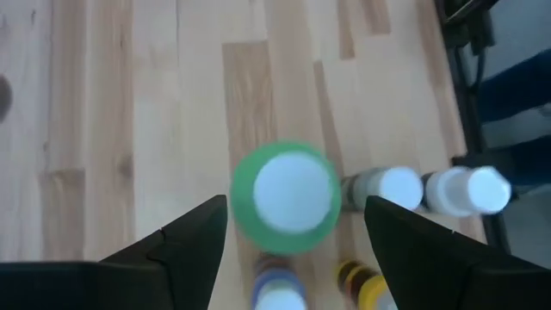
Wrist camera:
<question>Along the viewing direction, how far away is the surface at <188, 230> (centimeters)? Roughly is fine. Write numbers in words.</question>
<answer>Seven centimetres.</answer>
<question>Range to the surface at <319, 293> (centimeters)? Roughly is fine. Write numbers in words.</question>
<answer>Twenty-four centimetres.</answer>
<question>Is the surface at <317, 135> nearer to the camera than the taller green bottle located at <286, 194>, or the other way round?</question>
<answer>The taller green bottle located at <286, 194>.</answer>
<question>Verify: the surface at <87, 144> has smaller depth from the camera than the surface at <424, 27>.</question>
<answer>Yes.</answer>
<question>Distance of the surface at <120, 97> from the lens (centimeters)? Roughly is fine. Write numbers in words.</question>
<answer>Twenty-six centimetres.</answer>
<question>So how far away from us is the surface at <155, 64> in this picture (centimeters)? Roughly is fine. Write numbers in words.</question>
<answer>Twenty-seven centimetres.</answer>
